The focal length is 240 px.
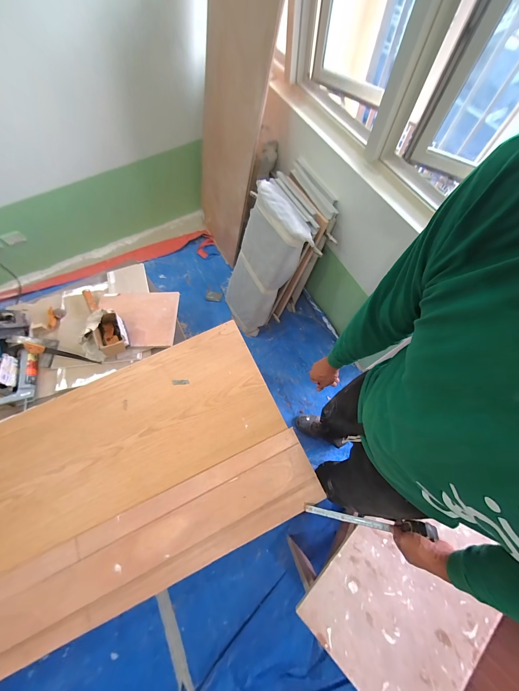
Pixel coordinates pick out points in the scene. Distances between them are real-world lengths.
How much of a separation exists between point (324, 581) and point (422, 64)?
1.560 metres

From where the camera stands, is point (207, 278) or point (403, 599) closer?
point (403, 599)

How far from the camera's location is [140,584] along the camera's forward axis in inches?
26.10

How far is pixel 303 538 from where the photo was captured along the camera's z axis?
125.8 centimetres

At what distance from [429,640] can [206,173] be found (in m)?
2.038

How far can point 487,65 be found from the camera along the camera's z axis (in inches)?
49.00

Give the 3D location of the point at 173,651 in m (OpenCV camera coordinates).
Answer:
(-0.382, 1.355, 1.074)

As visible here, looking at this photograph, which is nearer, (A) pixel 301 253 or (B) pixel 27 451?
(B) pixel 27 451

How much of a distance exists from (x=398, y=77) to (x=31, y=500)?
173.8 centimetres

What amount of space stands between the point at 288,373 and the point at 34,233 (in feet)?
6.475

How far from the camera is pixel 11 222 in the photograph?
1.564 meters

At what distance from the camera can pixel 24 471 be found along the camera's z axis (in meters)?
0.806

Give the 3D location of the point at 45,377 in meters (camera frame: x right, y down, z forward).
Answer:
(-0.906, 0.137, 1.027)

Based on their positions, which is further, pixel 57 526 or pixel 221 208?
pixel 221 208

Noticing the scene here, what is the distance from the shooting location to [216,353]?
92.5cm

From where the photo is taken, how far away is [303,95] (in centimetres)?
104.5

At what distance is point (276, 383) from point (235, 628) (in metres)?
1.140

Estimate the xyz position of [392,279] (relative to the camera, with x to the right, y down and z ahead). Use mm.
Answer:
(216, -106, 393)

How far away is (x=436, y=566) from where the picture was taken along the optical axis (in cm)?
47.9

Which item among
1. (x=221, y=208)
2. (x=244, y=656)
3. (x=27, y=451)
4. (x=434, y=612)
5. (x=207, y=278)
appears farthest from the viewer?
(x=207, y=278)

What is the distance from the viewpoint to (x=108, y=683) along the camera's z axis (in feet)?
3.464

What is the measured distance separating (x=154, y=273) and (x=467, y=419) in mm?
1967

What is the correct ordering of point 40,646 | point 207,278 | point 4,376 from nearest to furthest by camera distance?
point 40,646, point 4,376, point 207,278
